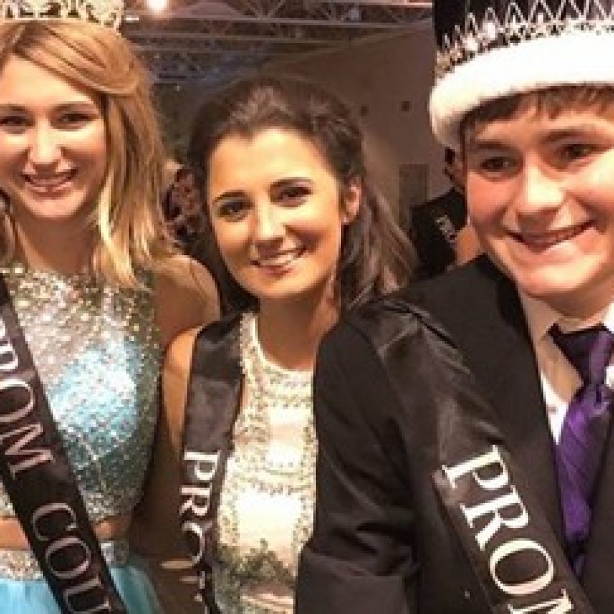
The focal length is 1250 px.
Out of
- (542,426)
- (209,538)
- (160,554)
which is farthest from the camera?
(160,554)

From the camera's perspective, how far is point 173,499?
199cm

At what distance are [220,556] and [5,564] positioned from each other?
0.36 meters

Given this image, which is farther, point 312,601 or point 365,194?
point 365,194

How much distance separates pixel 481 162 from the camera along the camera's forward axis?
1200 millimetres

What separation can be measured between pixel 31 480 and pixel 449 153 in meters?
0.97

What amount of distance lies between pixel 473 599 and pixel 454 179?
67.5 inches

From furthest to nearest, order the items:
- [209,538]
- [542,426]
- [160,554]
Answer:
[160,554] → [209,538] → [542,426]

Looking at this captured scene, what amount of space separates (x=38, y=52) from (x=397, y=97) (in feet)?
22.1

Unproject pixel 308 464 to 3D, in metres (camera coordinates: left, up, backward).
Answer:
(0.00, -0.22, -1.73)

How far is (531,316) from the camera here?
1.28 meters

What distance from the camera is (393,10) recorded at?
8.30 m

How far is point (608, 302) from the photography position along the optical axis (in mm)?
1237

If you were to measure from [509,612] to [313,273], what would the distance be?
0.61 meters

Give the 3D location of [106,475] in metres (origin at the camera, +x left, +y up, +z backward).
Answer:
(0.31, -0.26, -1.92)

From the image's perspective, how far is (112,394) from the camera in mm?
1907

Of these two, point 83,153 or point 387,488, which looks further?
point 83,153

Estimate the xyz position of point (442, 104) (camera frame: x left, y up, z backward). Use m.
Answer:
(-0.14, 0.21, -1.27)

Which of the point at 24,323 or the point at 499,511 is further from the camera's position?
the point at 24,323

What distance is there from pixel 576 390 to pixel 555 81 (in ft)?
1.01

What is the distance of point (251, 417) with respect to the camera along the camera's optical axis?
1780 millimetres

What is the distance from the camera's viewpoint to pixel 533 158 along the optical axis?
1.15 m

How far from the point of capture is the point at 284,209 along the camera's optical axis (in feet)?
5.58
